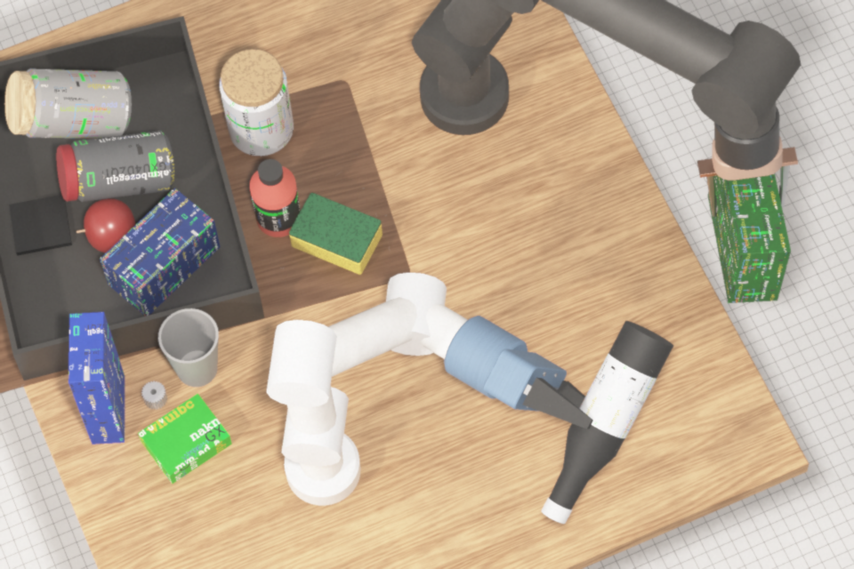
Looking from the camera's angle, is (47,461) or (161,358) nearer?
(161,358)

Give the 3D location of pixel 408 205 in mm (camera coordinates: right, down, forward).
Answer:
(-23, -98, 3333)

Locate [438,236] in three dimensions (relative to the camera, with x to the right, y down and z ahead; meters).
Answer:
(0.014, -0.059, 3.313)

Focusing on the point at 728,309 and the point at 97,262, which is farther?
the point at 728,309

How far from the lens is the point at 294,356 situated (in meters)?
2.869

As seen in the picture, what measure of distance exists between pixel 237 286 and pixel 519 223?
1.167 feet

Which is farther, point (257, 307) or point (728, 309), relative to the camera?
point (728, 309)

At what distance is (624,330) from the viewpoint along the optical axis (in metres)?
2.936

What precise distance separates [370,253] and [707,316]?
1.371 ft

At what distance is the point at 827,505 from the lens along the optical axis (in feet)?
12.810

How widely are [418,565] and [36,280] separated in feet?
1.972

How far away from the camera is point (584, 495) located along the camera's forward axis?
3159mm

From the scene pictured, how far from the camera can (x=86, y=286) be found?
10.808ft

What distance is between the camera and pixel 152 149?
3272mm

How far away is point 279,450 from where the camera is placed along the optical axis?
3.196 m

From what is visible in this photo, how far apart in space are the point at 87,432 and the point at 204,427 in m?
0.137

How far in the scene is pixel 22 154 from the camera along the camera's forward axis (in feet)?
11.082
